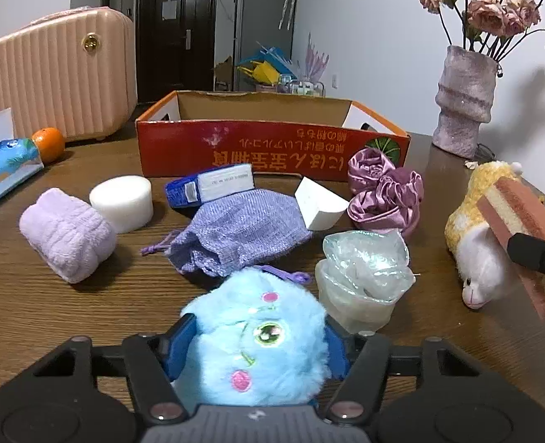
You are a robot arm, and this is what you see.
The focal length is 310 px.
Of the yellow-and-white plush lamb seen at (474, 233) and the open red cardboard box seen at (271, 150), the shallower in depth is the yellow-and-white plush lamb.
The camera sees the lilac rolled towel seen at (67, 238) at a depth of 17.6 cm.
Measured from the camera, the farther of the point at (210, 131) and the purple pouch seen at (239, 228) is the point at (210, 131).
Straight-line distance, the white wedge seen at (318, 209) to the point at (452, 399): 18.4 cm.
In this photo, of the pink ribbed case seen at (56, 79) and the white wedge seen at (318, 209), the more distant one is the pink ribbed case.
